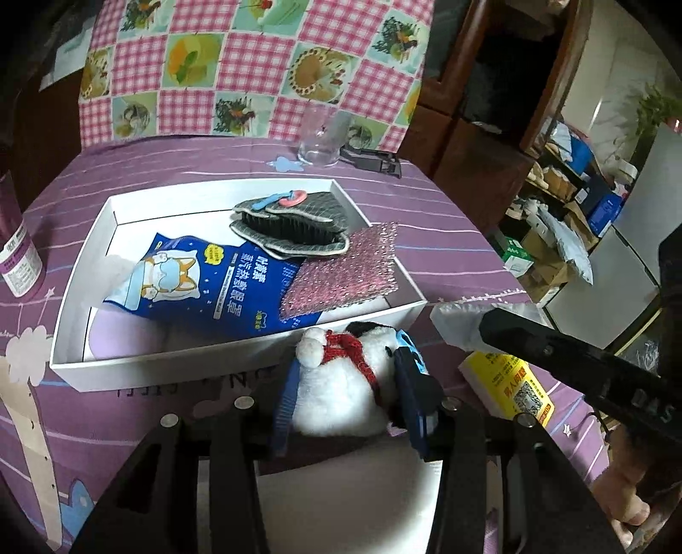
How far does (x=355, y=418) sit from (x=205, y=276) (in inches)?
5.63

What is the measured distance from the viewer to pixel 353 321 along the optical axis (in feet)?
0.513

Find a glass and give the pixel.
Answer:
[320, 137]

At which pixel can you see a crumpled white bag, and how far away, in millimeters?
(460,320), 137 millimeters

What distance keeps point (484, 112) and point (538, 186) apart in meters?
0.643

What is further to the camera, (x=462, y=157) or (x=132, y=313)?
(x=462, y=157)

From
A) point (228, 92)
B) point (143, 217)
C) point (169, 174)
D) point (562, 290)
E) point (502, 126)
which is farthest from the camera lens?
point (562, 290)

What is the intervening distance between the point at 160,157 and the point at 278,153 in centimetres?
22.1

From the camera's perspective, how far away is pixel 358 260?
176 millimetres

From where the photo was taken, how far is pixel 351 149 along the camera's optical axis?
1.659ft

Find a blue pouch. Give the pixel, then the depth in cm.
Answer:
(213, 281), 17.1 cm

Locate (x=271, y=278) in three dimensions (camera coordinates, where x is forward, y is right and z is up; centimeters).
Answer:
(20.0, -5.9, 0.6)

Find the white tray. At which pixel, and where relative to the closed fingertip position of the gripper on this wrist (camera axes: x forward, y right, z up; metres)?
(239, 362), offset (0.012, -0.064, -0.011)

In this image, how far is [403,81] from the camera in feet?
1.291

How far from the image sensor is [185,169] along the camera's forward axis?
0.316 metres

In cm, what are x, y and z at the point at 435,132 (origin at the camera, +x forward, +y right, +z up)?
(53.5, 21.8, 37.6)

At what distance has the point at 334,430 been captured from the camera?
9.9 centimetres

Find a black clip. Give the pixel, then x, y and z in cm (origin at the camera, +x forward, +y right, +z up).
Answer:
[375,160], at (43.5, 5.3, 22.8)

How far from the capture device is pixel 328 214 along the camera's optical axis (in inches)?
7.23

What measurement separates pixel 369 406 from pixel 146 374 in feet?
0.418

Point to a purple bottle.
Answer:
(17, 256)

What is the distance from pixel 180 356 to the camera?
4.46 inches
